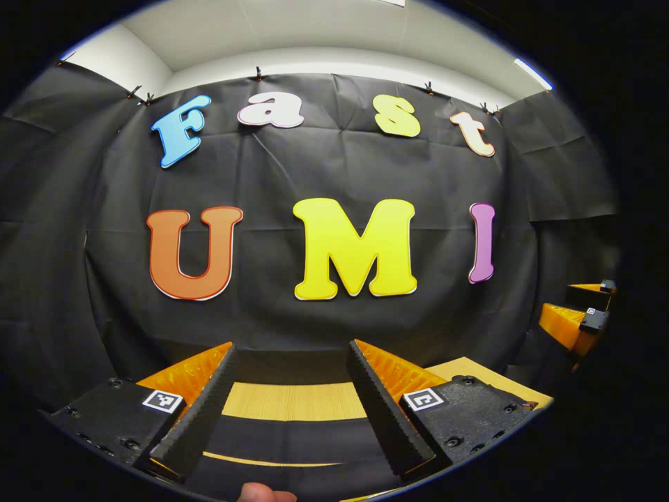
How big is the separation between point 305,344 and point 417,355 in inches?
14.82

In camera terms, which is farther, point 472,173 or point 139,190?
point 472,173

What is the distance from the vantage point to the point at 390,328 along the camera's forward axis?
1.921 ft

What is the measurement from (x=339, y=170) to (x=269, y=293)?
417 mm

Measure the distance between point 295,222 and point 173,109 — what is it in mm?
730

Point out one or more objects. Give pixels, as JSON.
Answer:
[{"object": "dark fabric", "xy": [299, 445]}]

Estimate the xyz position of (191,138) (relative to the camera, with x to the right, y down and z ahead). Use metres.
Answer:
(-0.440, -0.426, 0.526)

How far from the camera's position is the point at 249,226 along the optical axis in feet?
1.733

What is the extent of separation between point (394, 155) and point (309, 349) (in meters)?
0.674

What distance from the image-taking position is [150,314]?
45.8 cm

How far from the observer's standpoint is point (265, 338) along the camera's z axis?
509 mm

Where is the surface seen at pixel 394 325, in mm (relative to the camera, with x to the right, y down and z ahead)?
(176, 237, 588)

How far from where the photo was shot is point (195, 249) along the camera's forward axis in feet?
1.654

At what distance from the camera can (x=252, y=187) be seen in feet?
1.773

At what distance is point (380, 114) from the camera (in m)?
0.619

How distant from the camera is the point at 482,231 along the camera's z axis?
59.3cm
